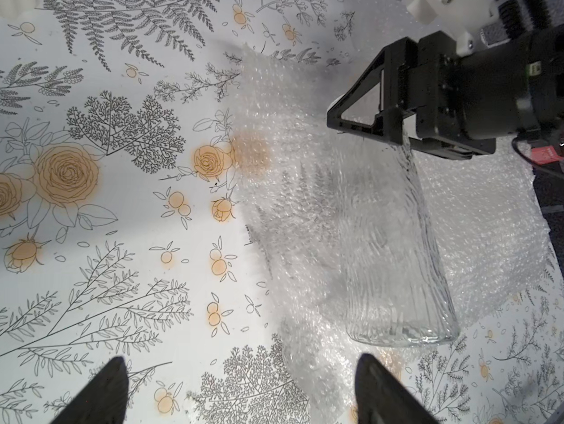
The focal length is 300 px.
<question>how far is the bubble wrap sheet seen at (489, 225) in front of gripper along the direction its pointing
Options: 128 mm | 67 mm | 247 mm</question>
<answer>247 mm</answer>
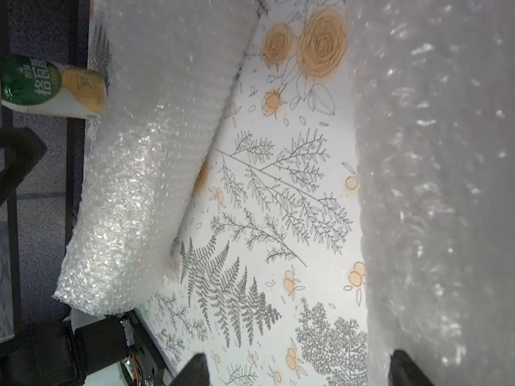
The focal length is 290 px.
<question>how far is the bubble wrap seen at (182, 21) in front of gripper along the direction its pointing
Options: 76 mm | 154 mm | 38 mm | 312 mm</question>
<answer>154 mm</answer>
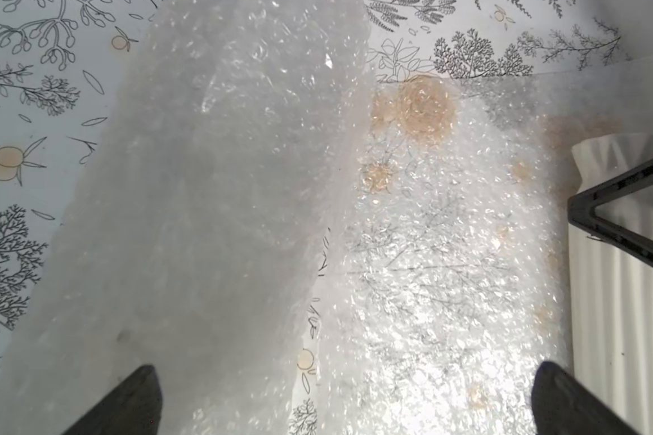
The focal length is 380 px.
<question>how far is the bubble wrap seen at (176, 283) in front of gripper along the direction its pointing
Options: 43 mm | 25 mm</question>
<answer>25 mm</answer>
